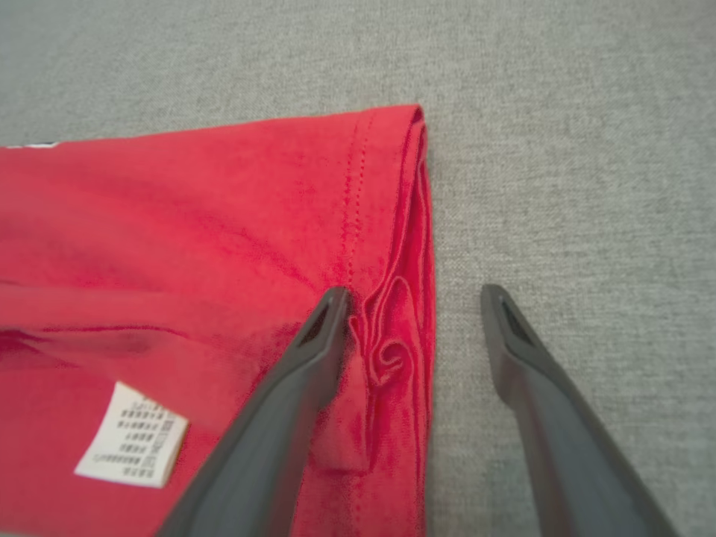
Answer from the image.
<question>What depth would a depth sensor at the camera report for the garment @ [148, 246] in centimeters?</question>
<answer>The estimated depth of the garment @ [148, 246] from the camera is 12.4 centimeters.</answer>
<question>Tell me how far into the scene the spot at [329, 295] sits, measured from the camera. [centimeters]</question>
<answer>Measured from the camera, the spot at [329, 295] is 9.8 centimeters away.</answer>
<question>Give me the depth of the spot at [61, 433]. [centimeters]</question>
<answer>The camera is separated from the spot at [61, 433] by 11.0 centimeters.</answer>
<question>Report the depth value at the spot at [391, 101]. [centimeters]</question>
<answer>In this image, the depth of the spot at [391, 101] is roughly 12.9 centimeters.</answer>
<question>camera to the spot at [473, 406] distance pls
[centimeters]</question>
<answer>The z-distance from the camera to the spot at [473, 406] is 8.9 centimeters.</answer>
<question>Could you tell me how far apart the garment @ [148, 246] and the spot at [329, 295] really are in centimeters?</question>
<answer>The garment @ [148, 246] and the spot at [329, 295] are 6.6 centimeters apart.</answer>
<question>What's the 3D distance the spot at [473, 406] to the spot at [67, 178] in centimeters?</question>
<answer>A string stretched from the spot at [473, 406] to the spot at [67, 178] would measure 16.1 centimeters.</answer>
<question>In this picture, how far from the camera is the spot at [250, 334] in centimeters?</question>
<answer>The range from the camera to the spot at [250, 334] is 10.3 centimeters.</answer>
